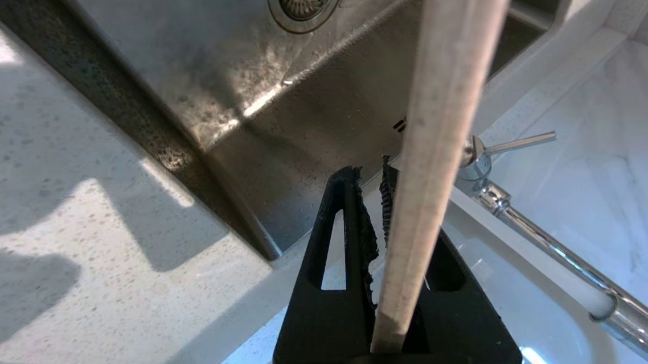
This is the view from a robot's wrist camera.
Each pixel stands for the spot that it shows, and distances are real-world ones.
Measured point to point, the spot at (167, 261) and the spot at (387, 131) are 307 mm apart.
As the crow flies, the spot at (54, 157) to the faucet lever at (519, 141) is 406 mm.
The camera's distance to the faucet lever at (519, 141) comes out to 394 mm.
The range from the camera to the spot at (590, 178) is 487 mm.
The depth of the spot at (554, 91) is 559 mm.
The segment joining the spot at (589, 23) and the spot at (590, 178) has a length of 245 mm.
